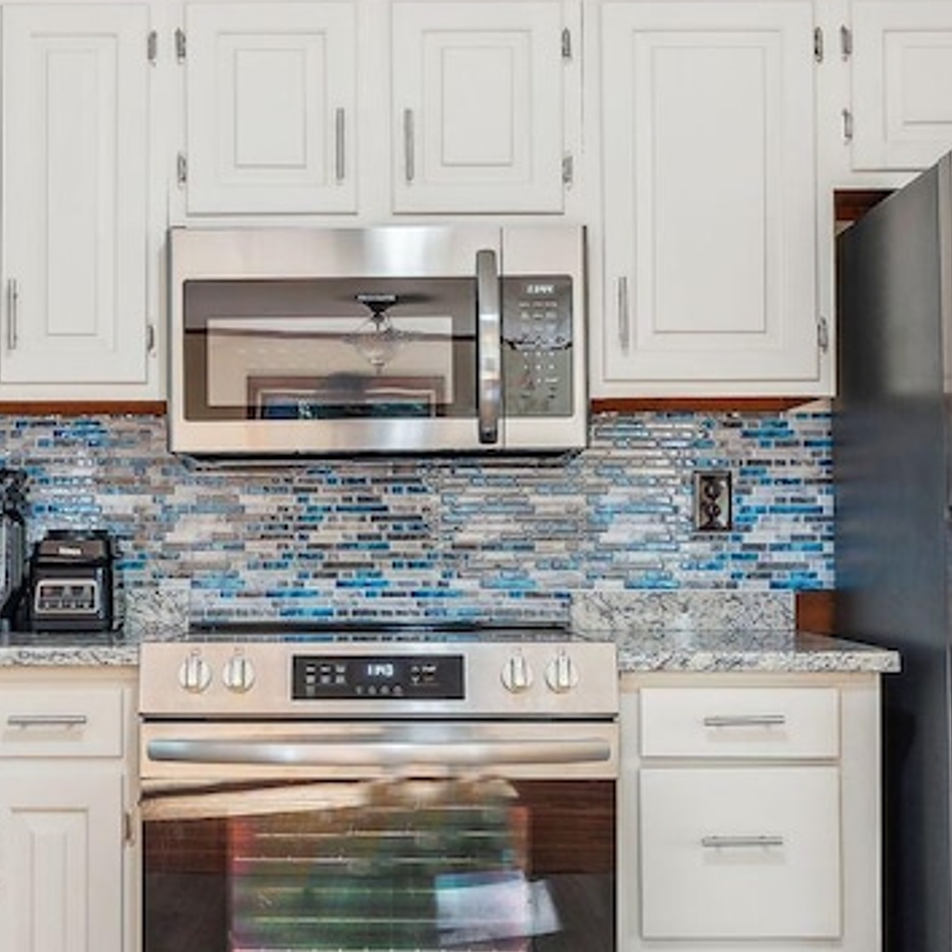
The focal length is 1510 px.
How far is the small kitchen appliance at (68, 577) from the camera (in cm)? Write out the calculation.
Edges: (5, 612), (116, 612)
Real span ≈ 22.6 cm
Apparent span = 116 - 5 = 111 px
Depth = focal length * real span / apparent span = 1510 * 22.6 / 111 = 307.4 cm
